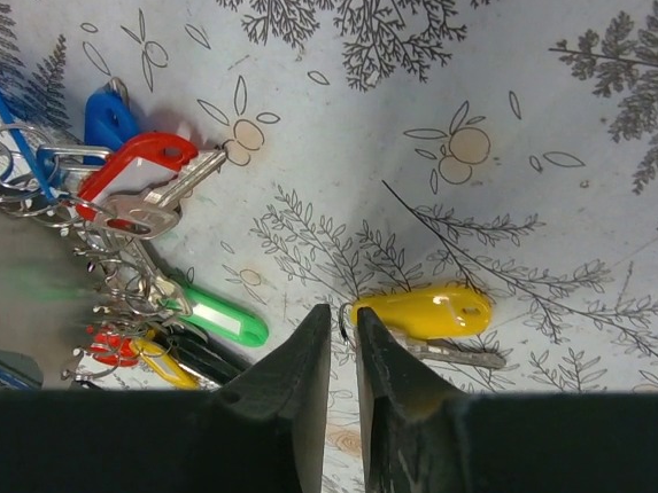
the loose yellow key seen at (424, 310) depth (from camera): 14.4 cm
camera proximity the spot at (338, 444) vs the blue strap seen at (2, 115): The blue strap seen at (2, 115)
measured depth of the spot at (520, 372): 15.3 cm
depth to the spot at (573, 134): 9.9 cm
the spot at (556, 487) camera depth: 2.9 cm
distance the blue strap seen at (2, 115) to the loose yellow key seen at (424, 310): 14.1 cm
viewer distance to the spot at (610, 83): 9.1 cm
